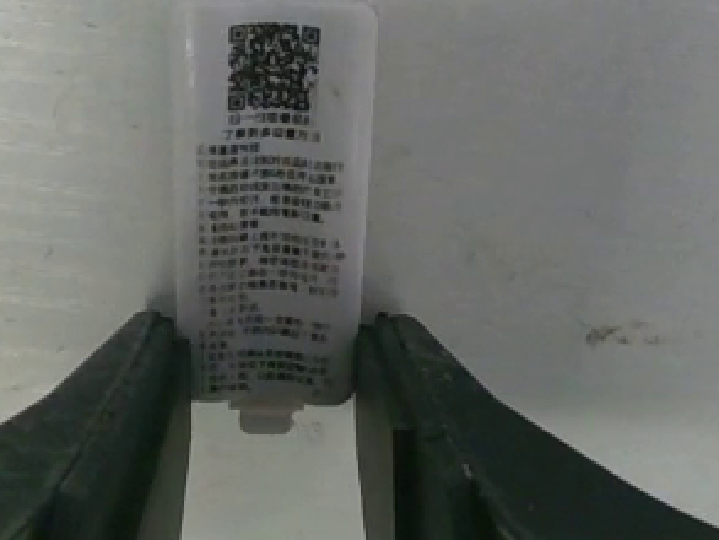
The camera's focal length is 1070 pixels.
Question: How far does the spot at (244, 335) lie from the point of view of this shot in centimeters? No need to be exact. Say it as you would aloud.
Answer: fourteen centimetres

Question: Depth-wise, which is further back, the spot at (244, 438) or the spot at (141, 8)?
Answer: the spot at (244, 438)

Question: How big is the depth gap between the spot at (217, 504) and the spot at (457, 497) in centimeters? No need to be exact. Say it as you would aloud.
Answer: nine centimetres

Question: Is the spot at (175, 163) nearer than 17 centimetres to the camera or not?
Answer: yes

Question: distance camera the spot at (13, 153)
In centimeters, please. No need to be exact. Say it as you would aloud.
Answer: thirteen centimetres

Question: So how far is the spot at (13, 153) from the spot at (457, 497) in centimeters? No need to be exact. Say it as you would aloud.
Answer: eight centimetres

